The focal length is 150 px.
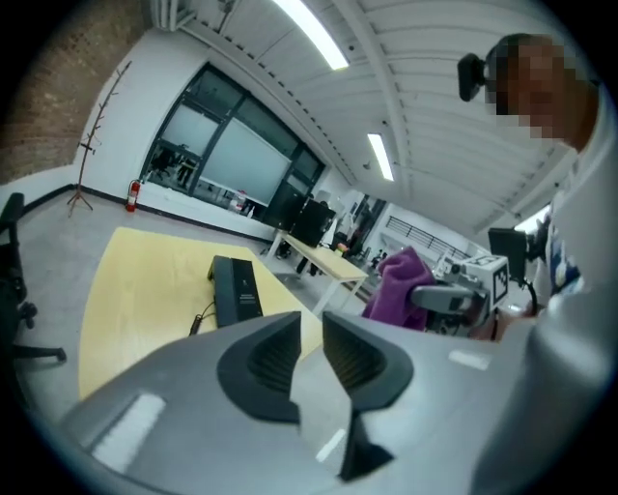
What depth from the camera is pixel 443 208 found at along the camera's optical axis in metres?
2.49

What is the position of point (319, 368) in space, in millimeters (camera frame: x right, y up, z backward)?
(72, -1041, -982)

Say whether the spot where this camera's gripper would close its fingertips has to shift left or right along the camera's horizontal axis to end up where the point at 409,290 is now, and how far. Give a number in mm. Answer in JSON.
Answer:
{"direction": "right", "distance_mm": 124}

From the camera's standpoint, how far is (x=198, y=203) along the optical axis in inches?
79.70

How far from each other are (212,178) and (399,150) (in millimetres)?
3059

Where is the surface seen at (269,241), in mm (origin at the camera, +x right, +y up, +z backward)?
(-968, 40, -3403)

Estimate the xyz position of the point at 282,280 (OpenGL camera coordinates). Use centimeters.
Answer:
(-41.5, -56.4, -209.8)

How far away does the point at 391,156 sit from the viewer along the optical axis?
2227mm

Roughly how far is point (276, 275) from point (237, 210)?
1.43 m

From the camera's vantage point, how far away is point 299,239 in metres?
1.59

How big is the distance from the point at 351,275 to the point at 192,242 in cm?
130.4

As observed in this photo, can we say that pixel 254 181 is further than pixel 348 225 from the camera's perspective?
No

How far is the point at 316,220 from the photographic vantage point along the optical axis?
153.4cm

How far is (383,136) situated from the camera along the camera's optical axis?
1.89 m

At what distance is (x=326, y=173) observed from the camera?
353.8 cm

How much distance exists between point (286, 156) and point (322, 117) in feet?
3.70

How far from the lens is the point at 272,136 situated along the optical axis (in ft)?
8.31

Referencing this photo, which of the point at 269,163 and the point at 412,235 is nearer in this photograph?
the point at 269,163

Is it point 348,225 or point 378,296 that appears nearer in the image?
point 378,296

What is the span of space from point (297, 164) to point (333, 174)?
1019 millimetres

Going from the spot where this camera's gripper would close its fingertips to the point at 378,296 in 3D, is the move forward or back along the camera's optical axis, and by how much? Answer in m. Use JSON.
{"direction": "forward", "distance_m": 0.075}

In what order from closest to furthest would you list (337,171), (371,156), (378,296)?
(378,296)
(371,156)
(337,171)

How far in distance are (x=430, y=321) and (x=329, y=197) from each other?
3344 mm

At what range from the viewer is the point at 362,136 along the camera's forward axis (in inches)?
86.23

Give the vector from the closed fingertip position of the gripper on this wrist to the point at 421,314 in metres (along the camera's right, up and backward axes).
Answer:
(0.154, -0.052, -0.060)

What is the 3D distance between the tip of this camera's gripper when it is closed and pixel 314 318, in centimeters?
42.5

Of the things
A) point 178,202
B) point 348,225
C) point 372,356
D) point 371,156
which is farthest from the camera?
point 348,225
